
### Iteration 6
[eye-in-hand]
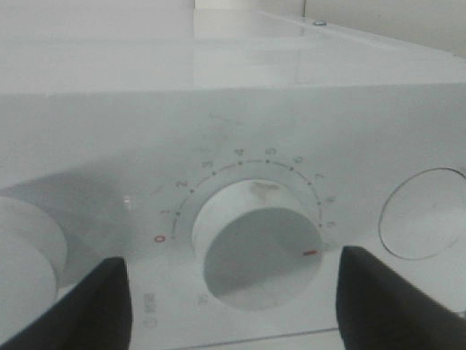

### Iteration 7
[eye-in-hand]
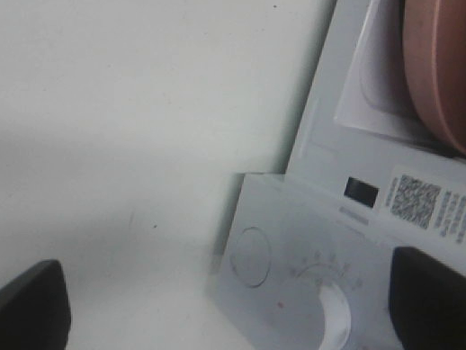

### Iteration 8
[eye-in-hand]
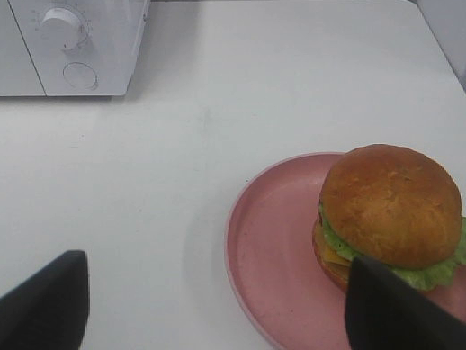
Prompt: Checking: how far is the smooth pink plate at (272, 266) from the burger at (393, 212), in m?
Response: Just about 0.117 meters.

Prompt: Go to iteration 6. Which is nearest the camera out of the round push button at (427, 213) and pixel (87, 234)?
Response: Pixel (87, 234), I think.

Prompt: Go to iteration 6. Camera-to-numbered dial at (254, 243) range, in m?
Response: It's about 0.125 meters away.

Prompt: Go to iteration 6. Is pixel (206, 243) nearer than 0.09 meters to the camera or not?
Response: No

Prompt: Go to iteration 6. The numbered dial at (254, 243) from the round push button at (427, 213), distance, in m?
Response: Around 0.065 meters.

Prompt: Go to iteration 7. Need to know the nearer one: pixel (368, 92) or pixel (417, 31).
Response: Pretty sure it's pixel (417, 31).

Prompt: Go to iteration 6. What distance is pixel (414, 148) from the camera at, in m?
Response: About 0.141 meters.

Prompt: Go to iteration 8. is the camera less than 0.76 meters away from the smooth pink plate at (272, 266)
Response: Yes

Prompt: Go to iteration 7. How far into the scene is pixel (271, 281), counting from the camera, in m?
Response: I'd say 0.255 meters.

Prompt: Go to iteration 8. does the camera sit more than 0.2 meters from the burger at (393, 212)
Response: Yes

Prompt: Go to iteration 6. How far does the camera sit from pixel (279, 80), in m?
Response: It's 0.132 meters away.

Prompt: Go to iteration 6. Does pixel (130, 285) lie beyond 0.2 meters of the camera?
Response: No

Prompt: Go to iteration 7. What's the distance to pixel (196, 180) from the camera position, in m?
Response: It's 0.289 meters away.

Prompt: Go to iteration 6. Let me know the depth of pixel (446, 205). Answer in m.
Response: Around 0.153 meters.

